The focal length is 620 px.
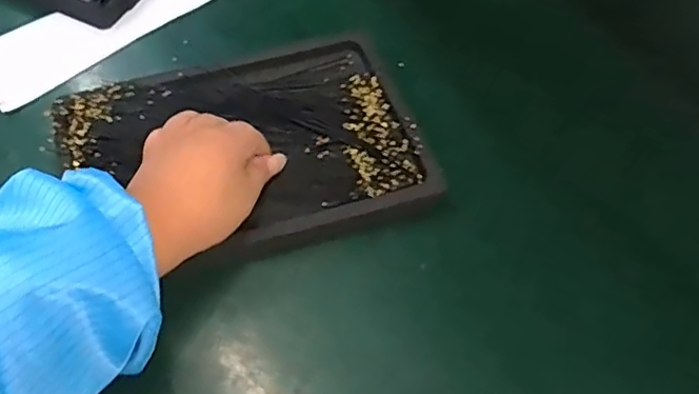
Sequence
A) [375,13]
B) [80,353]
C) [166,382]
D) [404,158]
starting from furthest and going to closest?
1. [375,13]
2. [404,158]
3. [166,382]
4. [80,353]

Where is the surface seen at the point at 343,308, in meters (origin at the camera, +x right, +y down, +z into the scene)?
(-0.005, 0.068, 0.397)

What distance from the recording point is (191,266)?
388 millimetres

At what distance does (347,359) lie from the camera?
1.261ft

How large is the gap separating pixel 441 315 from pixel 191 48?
0.889 ft

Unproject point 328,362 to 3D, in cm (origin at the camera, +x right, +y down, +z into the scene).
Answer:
(-1.4, 9.8, 38.2)

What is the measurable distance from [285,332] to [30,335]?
16.7 cm

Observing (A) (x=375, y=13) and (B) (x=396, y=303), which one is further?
(A) (x=375, y=13)

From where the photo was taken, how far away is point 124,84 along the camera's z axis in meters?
0.439

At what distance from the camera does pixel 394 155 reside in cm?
44.1

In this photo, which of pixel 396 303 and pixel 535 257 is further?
pixel 535 257

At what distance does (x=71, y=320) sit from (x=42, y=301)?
0.058 feet

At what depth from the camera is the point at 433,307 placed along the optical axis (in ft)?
1.337

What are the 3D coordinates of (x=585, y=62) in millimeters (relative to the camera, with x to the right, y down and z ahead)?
(213, -125, 605)

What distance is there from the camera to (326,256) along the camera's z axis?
0.408m

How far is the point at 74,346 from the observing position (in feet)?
0.891

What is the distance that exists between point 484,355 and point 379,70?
0.705 feet

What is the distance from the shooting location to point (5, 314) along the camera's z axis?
24.4 centimetres

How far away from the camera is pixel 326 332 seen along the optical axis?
0.390 m

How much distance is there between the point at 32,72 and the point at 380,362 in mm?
344

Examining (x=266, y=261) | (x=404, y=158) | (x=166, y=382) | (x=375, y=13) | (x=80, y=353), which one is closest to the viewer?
(x=80, y=353)

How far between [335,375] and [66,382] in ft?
0.526
